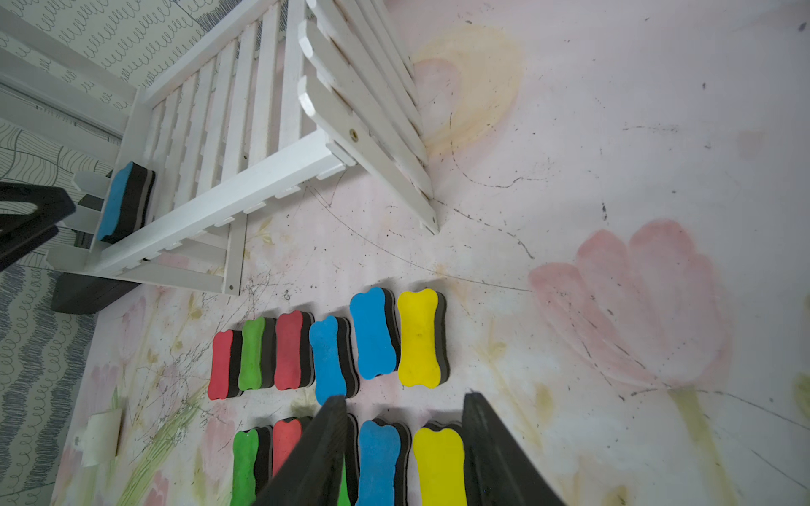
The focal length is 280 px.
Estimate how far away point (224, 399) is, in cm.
31.8
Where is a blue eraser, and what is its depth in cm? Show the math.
Pixel: (375, 331)
Endpoints: (355, 335), (397, 329)
Apparent size = sqrt((397 - 355)^2 + (335 - 329)^2) = 42 px
Real size: about 3.9 cm
Distance = focal length * real size / apparent size = 280 * 3.9 / 42 = 26.0 cm
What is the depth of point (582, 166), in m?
0.22
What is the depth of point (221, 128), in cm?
23.9
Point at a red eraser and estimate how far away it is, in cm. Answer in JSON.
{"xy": [226, 362], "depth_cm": 33.0}
